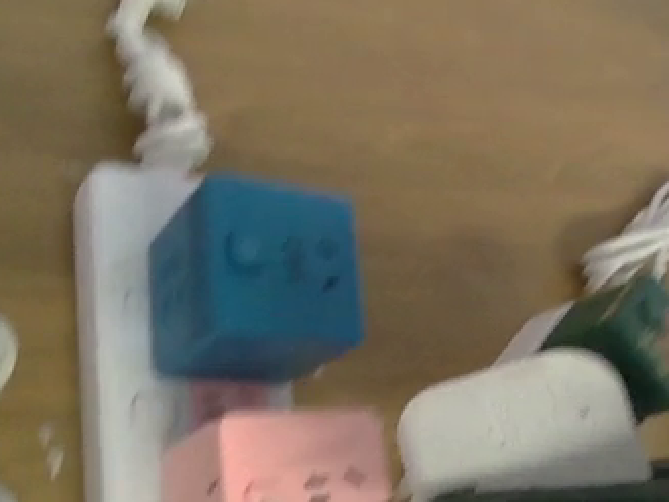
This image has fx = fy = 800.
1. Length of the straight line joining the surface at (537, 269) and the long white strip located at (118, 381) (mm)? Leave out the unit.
284
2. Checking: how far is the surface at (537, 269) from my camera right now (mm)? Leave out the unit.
490
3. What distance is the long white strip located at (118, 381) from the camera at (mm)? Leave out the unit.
296
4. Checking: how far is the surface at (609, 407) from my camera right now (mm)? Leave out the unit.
175
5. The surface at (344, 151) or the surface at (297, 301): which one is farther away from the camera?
surface at (344, 151)
